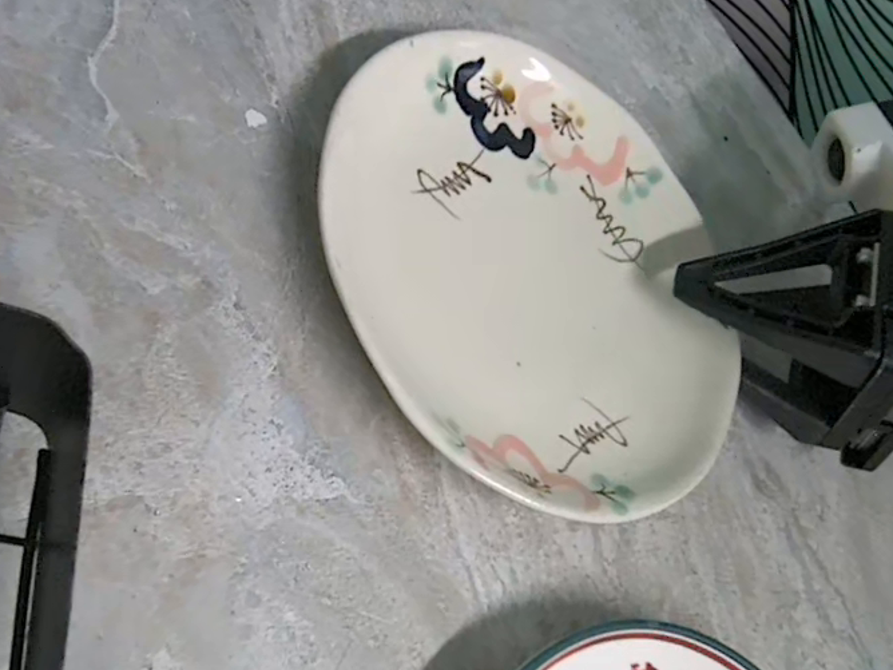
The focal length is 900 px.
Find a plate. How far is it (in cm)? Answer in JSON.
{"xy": [509, 228], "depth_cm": 37.2}
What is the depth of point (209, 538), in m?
0.276
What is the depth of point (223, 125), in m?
0.328
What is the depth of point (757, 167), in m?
0.471
